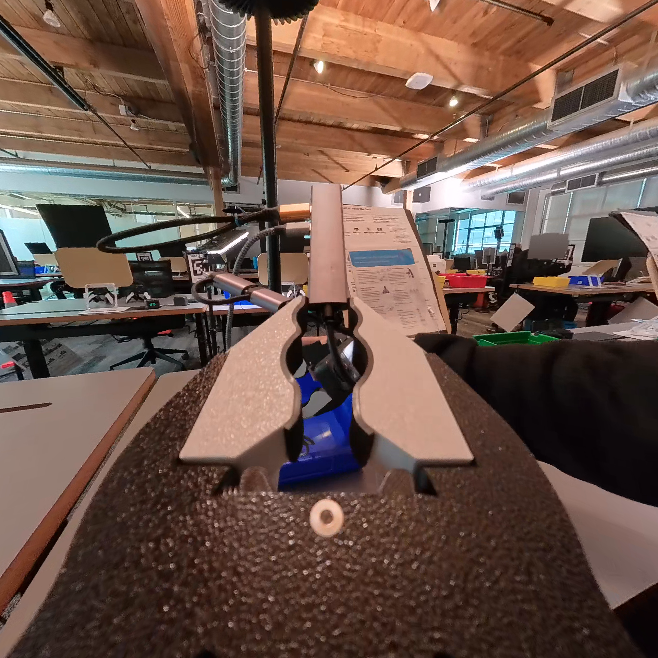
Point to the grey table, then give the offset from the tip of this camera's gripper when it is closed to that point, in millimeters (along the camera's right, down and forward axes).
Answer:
(53, 427), offset (-500, 193, 349)

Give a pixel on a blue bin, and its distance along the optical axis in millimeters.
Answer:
[320, 459], 386 millimeters

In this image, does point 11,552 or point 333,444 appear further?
point 333,444

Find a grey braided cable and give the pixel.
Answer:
[242, 256]

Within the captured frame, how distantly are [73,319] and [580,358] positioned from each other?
83.19 inches

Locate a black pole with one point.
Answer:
[267, 142]

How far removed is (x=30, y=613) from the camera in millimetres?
258

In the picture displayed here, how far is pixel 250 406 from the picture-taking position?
0.08 meters

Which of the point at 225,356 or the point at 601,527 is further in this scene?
the point at 601,527

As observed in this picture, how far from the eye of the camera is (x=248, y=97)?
12.323 ft

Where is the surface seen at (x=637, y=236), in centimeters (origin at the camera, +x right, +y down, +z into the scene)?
(123.4, -37.0, 110.5)

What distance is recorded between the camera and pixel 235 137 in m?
3.92

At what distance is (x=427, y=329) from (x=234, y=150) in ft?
16.30

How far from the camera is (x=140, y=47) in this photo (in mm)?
3248

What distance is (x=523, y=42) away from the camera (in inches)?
126.30

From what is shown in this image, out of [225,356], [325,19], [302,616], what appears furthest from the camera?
[325,19]

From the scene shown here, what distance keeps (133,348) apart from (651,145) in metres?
8.42

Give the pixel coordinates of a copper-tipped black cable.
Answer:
[295, 212]

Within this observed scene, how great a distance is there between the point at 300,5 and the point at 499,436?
140.1cm

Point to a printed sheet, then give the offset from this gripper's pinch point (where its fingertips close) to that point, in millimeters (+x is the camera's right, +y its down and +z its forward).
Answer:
(388,274), offset (172, -145, 651)

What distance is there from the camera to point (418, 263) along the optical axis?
85.2cm

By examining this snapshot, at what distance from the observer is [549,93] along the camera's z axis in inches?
147.27

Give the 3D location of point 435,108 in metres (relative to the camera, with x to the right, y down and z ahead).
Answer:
(1.755, -3.625, 4.537)
